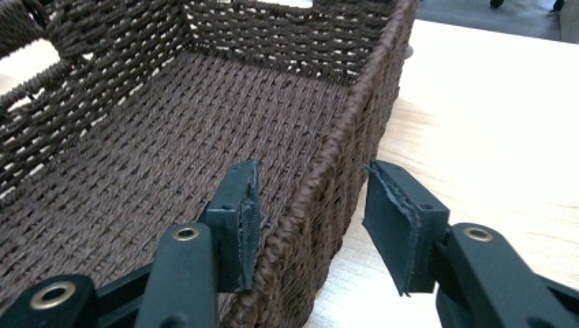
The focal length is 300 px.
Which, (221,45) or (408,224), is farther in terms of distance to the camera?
(221,45)

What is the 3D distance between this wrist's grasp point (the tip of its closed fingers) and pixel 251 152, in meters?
0.143

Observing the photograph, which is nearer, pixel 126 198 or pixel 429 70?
pixel 126 198

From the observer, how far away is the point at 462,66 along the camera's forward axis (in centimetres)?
33.5

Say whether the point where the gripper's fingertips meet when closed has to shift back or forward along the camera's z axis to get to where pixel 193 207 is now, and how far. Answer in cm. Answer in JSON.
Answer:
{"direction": "forward", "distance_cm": 10.7}

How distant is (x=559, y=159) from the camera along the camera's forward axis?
248 millimetres

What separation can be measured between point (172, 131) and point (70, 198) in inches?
3.71

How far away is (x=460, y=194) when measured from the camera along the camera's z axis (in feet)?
0.763

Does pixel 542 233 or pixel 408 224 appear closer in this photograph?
pixel 408 224

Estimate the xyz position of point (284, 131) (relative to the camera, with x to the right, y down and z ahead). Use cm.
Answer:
(-0.4, -2.8, 26.0)

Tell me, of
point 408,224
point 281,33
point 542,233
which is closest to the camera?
point 408,224

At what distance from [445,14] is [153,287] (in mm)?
1935

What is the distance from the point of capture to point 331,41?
0.878ft

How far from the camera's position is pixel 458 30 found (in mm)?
381

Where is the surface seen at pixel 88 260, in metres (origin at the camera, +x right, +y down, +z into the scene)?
(-0.137, 0.066, 0.201)

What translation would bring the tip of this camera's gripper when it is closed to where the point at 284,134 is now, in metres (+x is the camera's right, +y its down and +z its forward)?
(-0.012, -0.032, 0.145)

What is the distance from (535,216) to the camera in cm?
21.7

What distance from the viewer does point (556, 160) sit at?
0.247 m

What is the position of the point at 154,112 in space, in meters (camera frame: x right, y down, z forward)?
(-0.127, -0.048, 0.280)

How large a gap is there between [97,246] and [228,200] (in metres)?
0.184

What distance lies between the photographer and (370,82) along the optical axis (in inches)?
4.93

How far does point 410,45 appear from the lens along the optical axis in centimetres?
36.7

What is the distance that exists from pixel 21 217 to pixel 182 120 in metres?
0.142

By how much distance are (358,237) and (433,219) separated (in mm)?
153

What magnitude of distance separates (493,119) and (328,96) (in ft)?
0.523

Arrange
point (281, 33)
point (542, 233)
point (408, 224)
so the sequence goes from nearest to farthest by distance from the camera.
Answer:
point (408, 224) → point (542, 233) → point (281, 33)

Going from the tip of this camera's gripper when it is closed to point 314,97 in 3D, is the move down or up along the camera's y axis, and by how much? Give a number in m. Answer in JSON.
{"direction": "up", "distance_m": 0.069}
